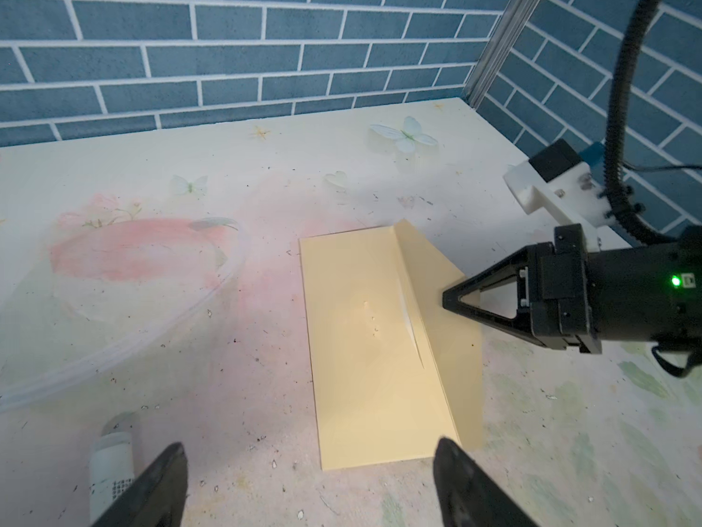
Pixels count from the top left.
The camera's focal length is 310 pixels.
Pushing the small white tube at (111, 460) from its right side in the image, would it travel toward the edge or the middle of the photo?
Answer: The edge.
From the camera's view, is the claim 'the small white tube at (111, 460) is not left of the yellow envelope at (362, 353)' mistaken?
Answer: Yes.
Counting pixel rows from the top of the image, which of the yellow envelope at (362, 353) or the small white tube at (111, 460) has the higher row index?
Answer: The small white tube.
